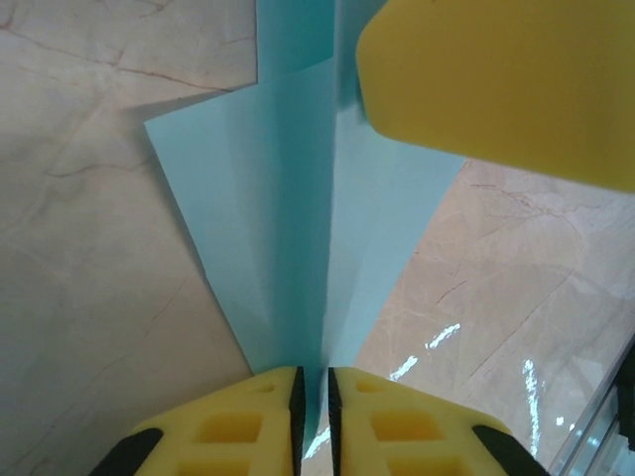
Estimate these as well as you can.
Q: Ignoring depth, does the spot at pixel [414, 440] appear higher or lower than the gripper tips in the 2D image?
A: In the 2D image, the spot at pixel [414, 440] appears lower than the gripper tips.
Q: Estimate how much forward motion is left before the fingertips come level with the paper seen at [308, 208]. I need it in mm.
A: 17 millimeters from the fingertips.
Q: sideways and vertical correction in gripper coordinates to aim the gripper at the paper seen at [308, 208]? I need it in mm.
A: Go 2 millimeters to the left and 39 millimeters up.
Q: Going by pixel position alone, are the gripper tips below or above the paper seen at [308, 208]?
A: The gripper tips appear below the paper seen at [308, 208] in the image.
